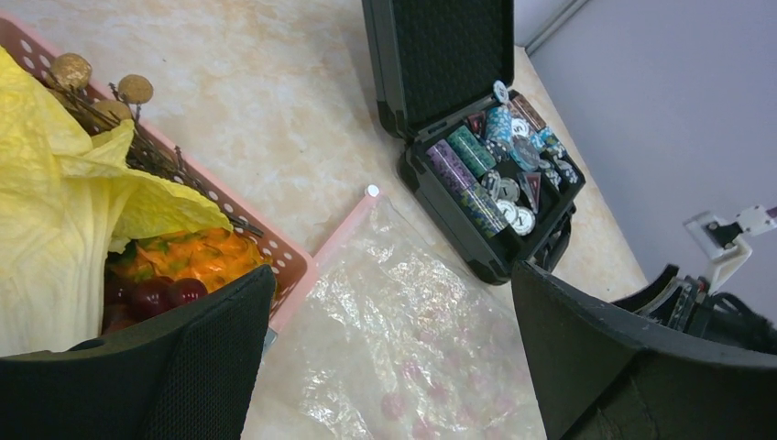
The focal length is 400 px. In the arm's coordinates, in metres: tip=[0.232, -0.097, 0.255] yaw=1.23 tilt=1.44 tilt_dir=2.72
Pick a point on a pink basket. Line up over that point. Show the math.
Pink basket: at (33, 54)
Spot straight below the gripper: (247, 376)
Error right in the picture ≈ -0.201 m
Error up in the picture ≈ 0.181 m
Picture right, in the arm's axes = (cos(yaw), sin(yaw)) = (cos(1.23), sin(1.23)) = (0.334, 0.942)
Picture up, in the arm's axes = (-sin(yaw), cos(yaw)) = (-0.942, 0.334)
Move = error right * picture right + error up * picture up = -0.201 * (0.334, 0.942) + 0.181 * (-0.942, 0.334) = (-0.238, -0.129) m
Target = tip + move = (0.232, -0.097) + (-0.238, -0.129) = (-0.006, -0.226) m
Distance to move = sqrt((-0.238)^2 + (-0.129)^2) = 0.271 m
Already lined up (within 0.02 m)? 0.271 >= 0.02, so no
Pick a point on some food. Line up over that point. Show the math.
Food: at (212, 256)
Spot straight below the gripper: (247, 376)
Error right in the picture ≈ -0.056 m
Error up in the picture ≈ 0.053 m
Picture right, in the arm's axes = (cos(yaw), sin(yaw)) = (cos(1.23), sin(1.23)) = (0.334, 0.942)
Picture up, in the arm's axes = (-sin(yaw), cos(yaw)) = (-0.942, 0.334)
Move = error right * picture right + error up * picture up = -0.056 * (0.334, 0.942) + 0.053 * (-0.942, 0.334) = (-0.069, -0.035) m
Target = tip + move = (0.232, -0.097) + (-0.069, -0.035) = (0.163, -0.132) m
Distance to move = sqrt((-0.069)^2 + (-0.035)^2) = 0.077 m
Already lined up (within 0.02 m)? 0.077 >= 0.02, so no
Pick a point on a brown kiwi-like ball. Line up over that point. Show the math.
Brown kiwi-like ball: at (136, 87)
Spot straight below the gripper: (247, 376)
Error right in the picture ≈ -0.135 m
Error up in the picture ≈ 0.169 m
Picture right, in the arm's axes = (cos(yaw), sin(yaw)) = (cos(1.23), sin(1.23)) = (0.334, 0.942)
Picture up, in the arm's axes = (-sin(yaw), cos(yaw)) = (-0.942, 0.334)
Move = error right * picture right + error up * picture up = -0.135 * (0.334, 0.942) + 0.169 * (-0.942, 0.334) = (-0.204, -0.071) m
Target = tip + move = (0.232, -0.097) + (-0.204, -0.071) = (0.028, -0.168) m
Distance to move = sqrt((-0.204)^2 + (-0.071)^2) = 0.216 m
Already lined up (within 0.02 m)? 0.216 >= 0.02, so no
